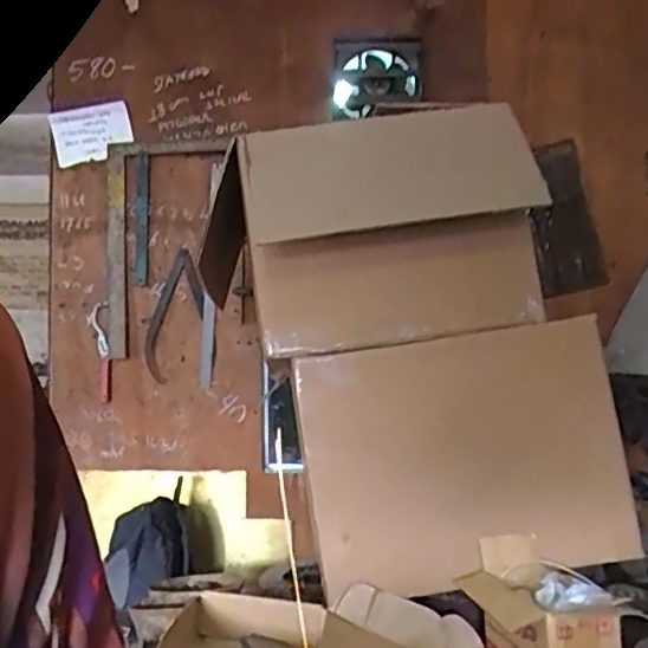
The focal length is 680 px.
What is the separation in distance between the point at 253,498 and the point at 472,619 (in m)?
0.85

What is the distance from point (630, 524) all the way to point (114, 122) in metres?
1.51

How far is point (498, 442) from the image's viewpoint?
1.24 meters

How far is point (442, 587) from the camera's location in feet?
3.57

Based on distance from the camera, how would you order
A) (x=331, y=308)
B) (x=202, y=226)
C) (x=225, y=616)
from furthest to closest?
1. (x=202, y=226)
2. (x=331, y=308)
3. (x=225, y=616)

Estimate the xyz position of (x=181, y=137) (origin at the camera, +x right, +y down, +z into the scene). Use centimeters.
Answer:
(-37.3, -48.7, 177.8)

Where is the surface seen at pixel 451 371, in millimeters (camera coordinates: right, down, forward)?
(223, 84, 1190)

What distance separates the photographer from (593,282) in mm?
2038

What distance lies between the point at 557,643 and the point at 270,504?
104.0 centimetres

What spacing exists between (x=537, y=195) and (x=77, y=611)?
103.7 cm

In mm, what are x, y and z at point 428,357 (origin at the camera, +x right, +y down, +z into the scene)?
(182, 59, 1179)

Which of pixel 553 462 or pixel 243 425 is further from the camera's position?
pixel 243 425

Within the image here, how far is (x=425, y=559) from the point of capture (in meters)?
1.10

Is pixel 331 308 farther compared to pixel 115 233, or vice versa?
pixel 115 233

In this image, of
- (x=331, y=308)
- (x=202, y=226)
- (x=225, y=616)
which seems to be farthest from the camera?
(x=202, y=226)

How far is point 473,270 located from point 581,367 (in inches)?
10.32

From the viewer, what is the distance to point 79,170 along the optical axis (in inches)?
69.76

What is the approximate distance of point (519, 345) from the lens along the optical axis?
1215 mm

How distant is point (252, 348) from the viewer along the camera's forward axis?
5.976 ft

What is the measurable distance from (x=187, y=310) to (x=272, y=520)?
0.60 m

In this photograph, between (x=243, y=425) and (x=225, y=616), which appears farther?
(x=243, y=425)

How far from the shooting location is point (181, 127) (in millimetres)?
1768

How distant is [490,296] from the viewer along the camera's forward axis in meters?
1.21
